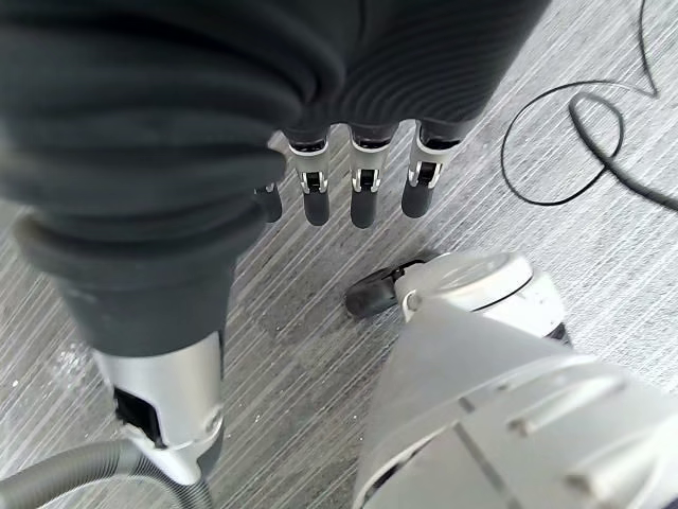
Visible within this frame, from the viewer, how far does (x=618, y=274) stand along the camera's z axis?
539 millimetres

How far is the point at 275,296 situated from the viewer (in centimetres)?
61.0

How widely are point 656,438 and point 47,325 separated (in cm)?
88.4

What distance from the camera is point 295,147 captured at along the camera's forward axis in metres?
0.15

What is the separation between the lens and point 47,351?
683mm

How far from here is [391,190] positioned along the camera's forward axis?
57.7cm

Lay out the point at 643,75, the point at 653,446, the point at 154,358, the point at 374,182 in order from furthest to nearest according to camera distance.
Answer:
the point at 643,75 → the point at 374,182 → the point at 653,446 → the point at 154,358

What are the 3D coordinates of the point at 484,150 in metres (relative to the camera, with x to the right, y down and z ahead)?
(0.269, -0.202, 0.555)

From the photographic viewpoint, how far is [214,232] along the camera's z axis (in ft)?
0.20

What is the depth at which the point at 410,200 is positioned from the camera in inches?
8.75

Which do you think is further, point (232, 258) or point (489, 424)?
point (489, 424)

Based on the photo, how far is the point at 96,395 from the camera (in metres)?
0.67

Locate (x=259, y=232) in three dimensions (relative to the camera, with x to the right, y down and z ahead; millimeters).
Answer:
(-15, -9, 77)

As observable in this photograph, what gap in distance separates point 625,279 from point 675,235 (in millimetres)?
101

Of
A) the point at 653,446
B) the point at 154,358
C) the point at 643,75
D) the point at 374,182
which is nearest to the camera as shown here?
the point at 154,358

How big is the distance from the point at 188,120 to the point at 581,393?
0.18m

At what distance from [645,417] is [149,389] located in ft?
0.58

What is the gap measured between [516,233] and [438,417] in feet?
1.61

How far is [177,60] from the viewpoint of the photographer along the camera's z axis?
0.04 meters

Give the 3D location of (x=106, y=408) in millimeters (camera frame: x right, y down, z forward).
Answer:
(-432, 273, 670)

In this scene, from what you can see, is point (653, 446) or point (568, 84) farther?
point (568, 84)

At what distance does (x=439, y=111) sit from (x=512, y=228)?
546mm

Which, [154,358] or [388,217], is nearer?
[154,358]
